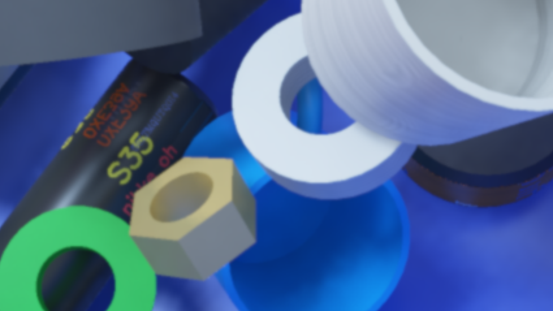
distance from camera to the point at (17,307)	15.5 in.
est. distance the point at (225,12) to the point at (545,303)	7.3 in.
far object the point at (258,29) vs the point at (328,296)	The point at (258,29).
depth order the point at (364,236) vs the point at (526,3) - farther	The point at (364,236).
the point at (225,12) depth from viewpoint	16.4 in.
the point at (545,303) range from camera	17.5 in.
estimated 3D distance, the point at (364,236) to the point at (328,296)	1.2 in.
